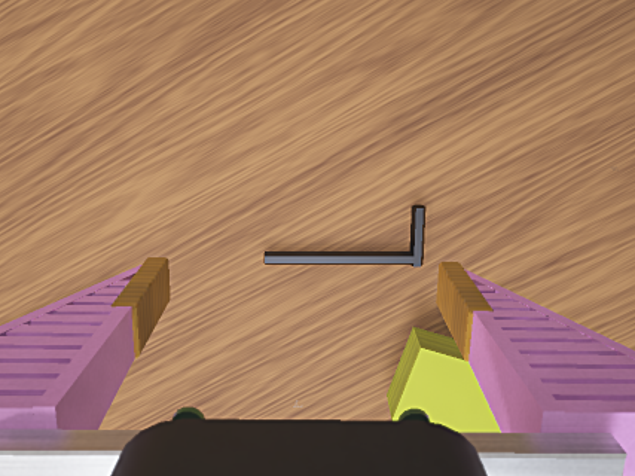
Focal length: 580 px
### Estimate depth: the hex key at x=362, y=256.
260mm

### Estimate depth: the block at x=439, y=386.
263mm

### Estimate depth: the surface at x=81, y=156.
252mm

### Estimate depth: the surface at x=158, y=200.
258mm

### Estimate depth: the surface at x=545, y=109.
246mm

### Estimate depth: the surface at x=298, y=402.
289mm

